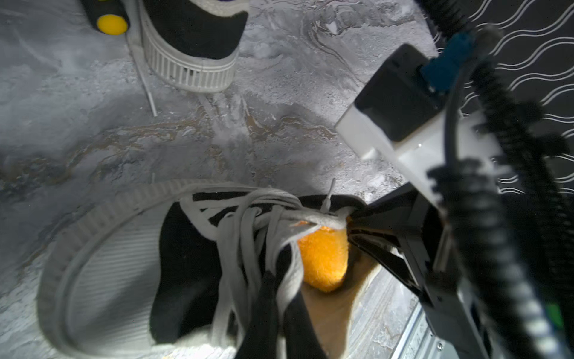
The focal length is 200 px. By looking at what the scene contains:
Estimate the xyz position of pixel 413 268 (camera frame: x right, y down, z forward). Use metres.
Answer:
(0.094, 0.067, 0.144)

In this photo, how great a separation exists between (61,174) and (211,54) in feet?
0.43

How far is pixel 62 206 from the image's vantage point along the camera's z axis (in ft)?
0.45

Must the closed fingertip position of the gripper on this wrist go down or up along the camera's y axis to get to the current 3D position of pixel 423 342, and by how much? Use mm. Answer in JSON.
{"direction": "down", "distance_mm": 191}

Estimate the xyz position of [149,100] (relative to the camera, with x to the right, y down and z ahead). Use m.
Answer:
(-0.111, -0.054, 0.168)

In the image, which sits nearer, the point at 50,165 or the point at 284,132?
the point at 50,165

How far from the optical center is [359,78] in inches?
11.76

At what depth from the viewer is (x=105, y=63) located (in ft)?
0.51

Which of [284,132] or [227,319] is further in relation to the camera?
[284,132]

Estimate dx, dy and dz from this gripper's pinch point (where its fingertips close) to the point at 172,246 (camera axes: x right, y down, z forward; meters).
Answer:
(-0.070, -0.005, 0.033)

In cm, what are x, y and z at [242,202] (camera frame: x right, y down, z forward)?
(-2.9, 2.2, 14.4)

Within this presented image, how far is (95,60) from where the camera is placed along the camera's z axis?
0.15 metres

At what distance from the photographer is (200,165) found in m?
0.18

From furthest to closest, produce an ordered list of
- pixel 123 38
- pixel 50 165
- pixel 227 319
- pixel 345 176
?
pixel 345 176 → pixel 123 38 → pixel 50 165 → pixel 227 319

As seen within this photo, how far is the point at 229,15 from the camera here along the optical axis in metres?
0.14

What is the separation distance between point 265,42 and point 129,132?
16.5 centimetres

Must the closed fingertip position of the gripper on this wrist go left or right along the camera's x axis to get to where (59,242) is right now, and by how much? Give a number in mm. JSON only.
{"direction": "left", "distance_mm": 138}

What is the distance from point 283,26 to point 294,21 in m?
0.02

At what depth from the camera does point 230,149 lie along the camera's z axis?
196mm

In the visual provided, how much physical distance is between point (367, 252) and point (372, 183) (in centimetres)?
13.4

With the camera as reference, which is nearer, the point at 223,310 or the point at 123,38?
the point at 223,310

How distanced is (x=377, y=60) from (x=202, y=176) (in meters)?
0.32

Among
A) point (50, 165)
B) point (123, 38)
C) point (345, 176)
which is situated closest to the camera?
point (50, 165)

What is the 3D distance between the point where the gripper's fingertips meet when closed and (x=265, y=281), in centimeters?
1.3

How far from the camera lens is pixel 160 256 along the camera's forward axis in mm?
126

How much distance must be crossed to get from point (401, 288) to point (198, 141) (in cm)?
32.9

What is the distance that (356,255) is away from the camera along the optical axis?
18.4cm
